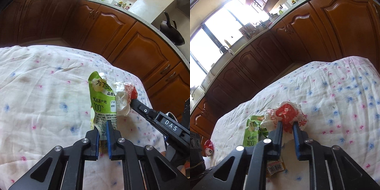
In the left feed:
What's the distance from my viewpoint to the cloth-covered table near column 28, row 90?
0.13 meters
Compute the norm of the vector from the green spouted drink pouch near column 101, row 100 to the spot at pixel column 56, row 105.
0.08 meters
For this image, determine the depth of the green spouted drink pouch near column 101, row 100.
0.11 meters
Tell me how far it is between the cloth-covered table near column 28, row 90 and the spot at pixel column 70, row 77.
0.09 meters
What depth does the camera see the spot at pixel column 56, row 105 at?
0.14 meters
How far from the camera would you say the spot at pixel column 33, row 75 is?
0.14 meters
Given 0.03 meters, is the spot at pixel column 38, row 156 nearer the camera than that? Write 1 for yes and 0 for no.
0
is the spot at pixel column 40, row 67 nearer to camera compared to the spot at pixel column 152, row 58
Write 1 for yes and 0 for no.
1
